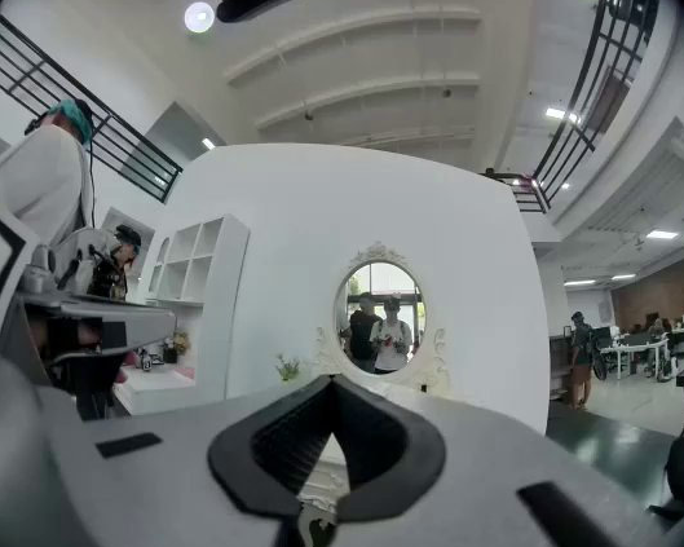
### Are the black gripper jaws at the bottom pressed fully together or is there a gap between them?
There is a gap between them.

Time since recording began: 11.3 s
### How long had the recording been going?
The recording had been going for 11.3 s.

### how far apart pixel (327, 292) and the curved white wall at (304, 239)
Roughly is fine.
approximately 403 millimetres

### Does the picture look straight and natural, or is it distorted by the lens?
It is distorted by a wide-angle lens, which makes straight edges look curved.

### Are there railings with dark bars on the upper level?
Yes, dark-barred railings run along the upper level.

